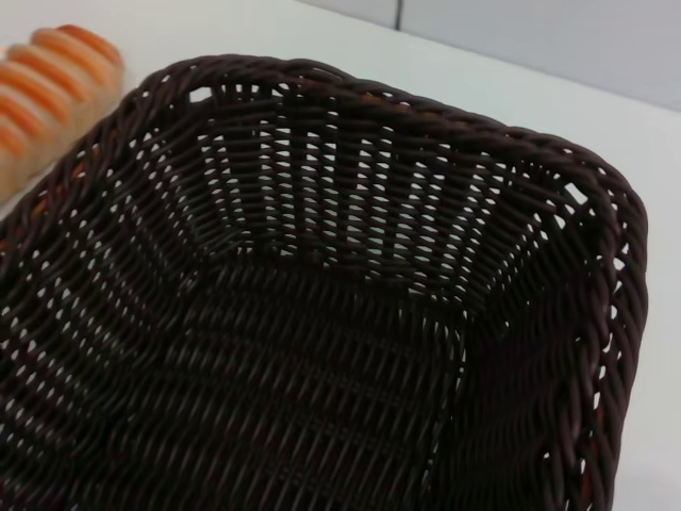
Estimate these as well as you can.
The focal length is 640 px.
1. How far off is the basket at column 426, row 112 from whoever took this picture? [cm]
26.3
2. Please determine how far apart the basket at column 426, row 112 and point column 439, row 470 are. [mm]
153
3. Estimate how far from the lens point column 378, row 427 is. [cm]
29.2
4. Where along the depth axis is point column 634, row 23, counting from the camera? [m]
0.411
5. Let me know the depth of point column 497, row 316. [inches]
11.9
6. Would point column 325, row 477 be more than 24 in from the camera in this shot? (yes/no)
No.
